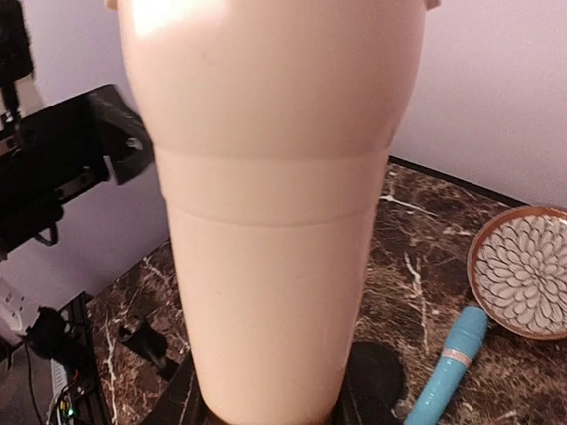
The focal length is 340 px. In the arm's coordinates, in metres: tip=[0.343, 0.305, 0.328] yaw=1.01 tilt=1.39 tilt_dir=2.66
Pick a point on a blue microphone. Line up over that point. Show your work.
Blue microphone: at (464, 340)
Going straight down, the gripper lands at: (269, 359)
Error right in the picture ≈ 0.113 m
Error up in the picture ≈ 0.102 m
Picture right, in the arm's axes = (cos(yaw), sin(yaw)) = (cos(1.01), sin(1.01)) = (0.532, 0.847)
Picture up, in the arm's axes = (-sin(yaw), cos(yaw)) = (-0.847, 0.532)
Move = error right · picture right + error up · picture up = 0.113 · (0.532, 0.847) + 0.102 · (-0.847, 0.532) = (-0.026, 0.150) m
Target = tip + move = (0.343, 0.305) + (-0.026, 0.150) = (0.317, 0.455) m
Distance to move = √((-0.026)² + 0.150²) = 0.152 m
Lined up to begin with (within 0.02 m)? 0.152 ≥ 0.02, so no
